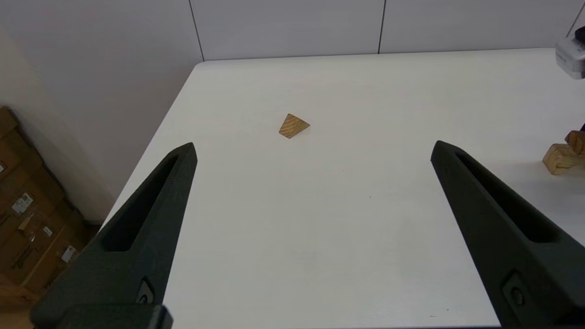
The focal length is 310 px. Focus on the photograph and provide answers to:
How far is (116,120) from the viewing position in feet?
2.717

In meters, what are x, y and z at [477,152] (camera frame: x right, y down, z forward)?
(0.263, -0.017, 0.440)

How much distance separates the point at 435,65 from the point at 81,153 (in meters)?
1.022

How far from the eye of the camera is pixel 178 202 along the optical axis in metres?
0.097

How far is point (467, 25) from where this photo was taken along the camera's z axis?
2.179 ft

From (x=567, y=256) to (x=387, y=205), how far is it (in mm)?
312

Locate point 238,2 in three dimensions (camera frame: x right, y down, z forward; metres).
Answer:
(-0.110, -0.330, 0.636)

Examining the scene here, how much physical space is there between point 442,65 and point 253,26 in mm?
407

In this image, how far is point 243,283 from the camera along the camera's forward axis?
30.9cm

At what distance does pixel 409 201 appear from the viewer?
377 mm

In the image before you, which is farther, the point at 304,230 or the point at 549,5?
the point at 549,5

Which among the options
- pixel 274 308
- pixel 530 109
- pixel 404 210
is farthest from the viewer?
pixel 530 109

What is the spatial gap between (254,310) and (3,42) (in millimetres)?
896

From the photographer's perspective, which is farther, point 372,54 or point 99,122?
point 99,122

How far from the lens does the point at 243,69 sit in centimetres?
67.4

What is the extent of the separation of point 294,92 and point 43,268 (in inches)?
39.66

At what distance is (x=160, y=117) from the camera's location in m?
0.820

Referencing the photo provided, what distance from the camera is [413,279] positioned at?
0.998 ft

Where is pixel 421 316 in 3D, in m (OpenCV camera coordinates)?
(0.116, 0.136, 0.278)

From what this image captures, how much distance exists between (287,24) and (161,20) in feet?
0.871

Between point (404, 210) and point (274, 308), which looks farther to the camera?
point (404, 210)

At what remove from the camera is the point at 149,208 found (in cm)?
8.8

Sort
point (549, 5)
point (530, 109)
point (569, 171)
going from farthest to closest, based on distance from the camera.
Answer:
point (549, 5) > point (530, 109) > point (569, 171)
